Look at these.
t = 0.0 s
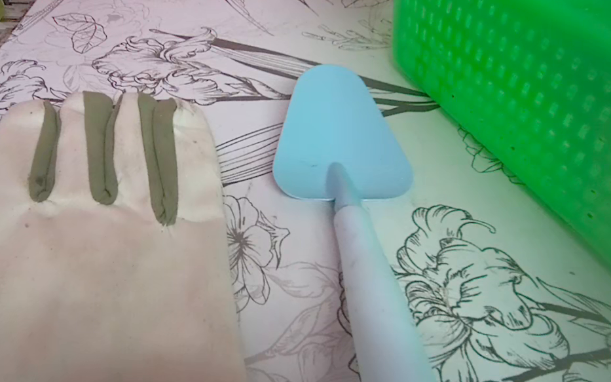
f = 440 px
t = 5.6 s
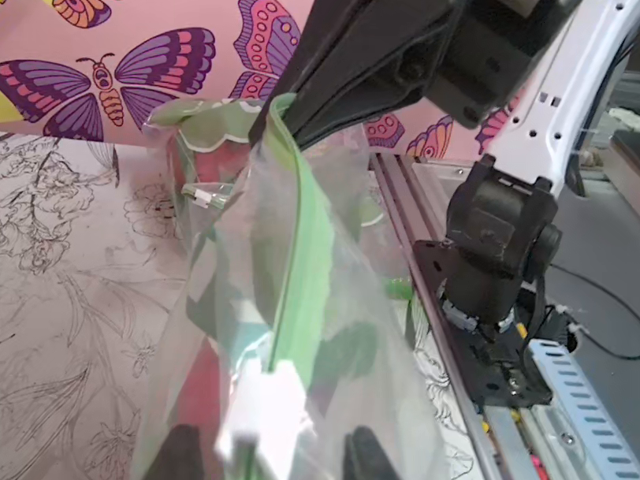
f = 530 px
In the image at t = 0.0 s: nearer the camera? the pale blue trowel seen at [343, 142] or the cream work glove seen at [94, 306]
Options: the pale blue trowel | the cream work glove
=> the cream work glove
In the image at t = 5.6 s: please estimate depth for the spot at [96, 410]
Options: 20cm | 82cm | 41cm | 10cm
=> 41cm
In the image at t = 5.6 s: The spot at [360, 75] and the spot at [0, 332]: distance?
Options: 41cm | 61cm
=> 41cm
